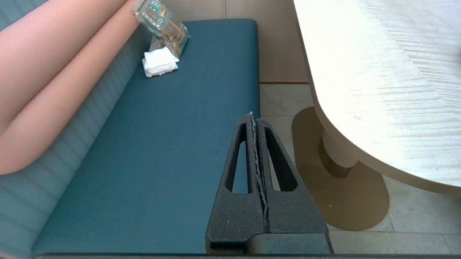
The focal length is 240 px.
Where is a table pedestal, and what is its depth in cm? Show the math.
Position in the image: (344, 184)
Edges: (293, 138), (378, 222)
Apparent span = sqrt((378 - 293)^2 + (222 - 138)^2) = 120 px
Actual span: about 57.8 cm
Depth = focal length * actual span / apparent span = 240 * 57.8 / 120 = 115.6 cm
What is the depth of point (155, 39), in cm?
118.0
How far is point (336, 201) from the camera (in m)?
1.110
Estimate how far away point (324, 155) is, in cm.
122.2
